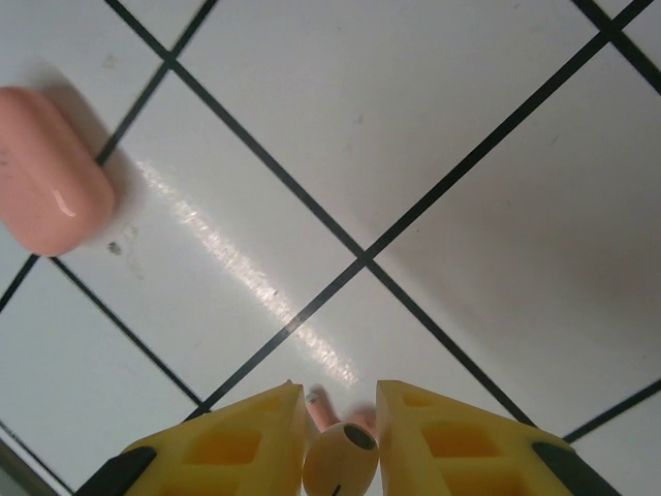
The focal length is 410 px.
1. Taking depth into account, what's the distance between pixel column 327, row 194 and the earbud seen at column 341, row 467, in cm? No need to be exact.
around 9 cm
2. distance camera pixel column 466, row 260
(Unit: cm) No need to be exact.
around 14 cm
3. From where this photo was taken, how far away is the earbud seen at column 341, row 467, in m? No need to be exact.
around 0.09 m
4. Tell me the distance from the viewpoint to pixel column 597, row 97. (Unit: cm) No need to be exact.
around 12 cm
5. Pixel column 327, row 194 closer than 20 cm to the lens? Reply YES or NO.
YES
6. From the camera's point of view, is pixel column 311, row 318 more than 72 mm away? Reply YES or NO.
YES
